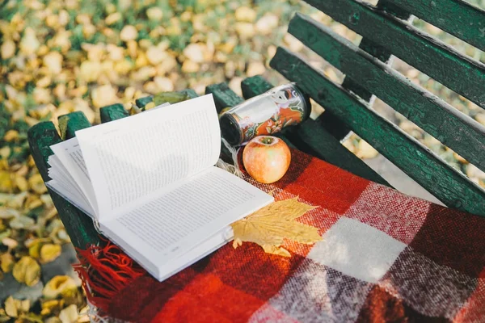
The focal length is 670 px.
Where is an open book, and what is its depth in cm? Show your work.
Location: (156, 183)
Opposite edges: (51, 148), (248, 214)
Size in the image = √((248 - 51)² + (214 - 148)²) = 208 px
Real size ≈ 27.1 cm
Distance from the camera = focal length · real size / size in the image = 670 · 27.1 / 208 = 87.3 cm
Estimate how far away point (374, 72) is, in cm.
105.3
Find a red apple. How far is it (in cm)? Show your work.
Location: (266, 158)
Opposite edges: (250, 141), (282, 176)
Size in the image = √((282 - 250)² + (176 - 141)²) = 47 px
Real size ≈ 6.7 cm
Distance from the camera = focal length · real size / size in the image = 670 · 6.7 / 47 = 95.5 cm
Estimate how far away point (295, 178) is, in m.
0.98
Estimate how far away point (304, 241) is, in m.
0.86
